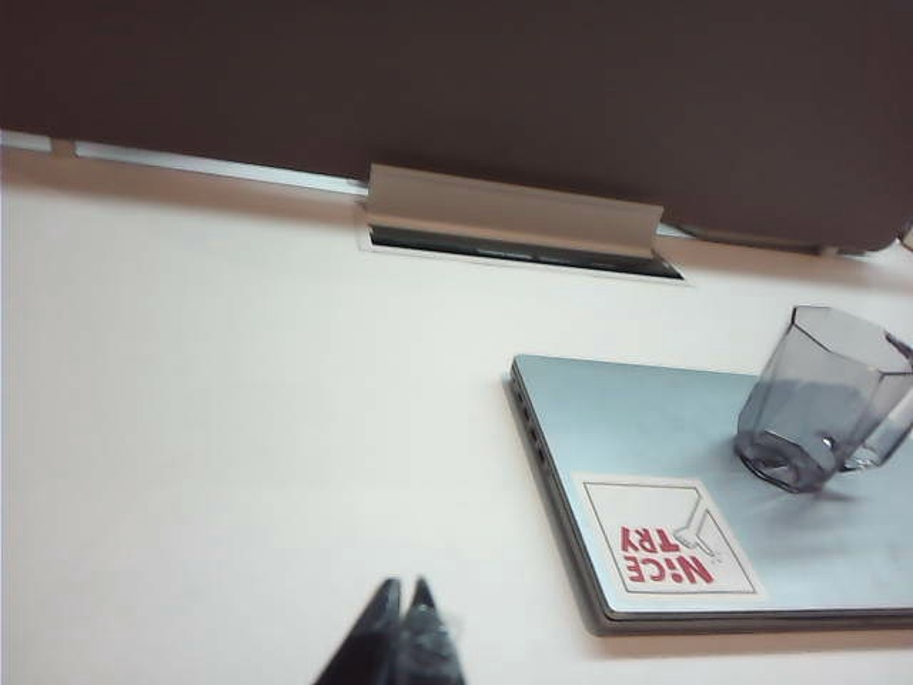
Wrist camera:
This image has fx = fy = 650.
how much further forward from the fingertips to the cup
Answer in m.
0.269 m

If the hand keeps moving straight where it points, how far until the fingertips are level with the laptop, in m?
0.205 m

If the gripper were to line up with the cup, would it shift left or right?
right

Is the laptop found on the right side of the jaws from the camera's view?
yes

